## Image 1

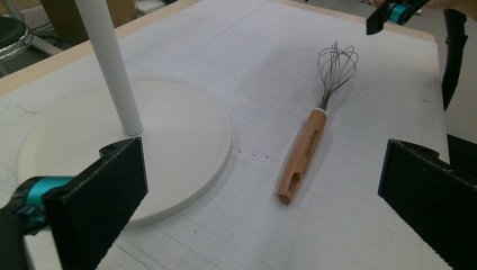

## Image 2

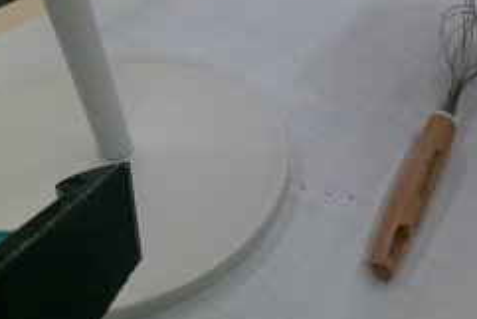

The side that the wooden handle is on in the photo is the right.
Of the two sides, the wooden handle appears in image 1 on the right.
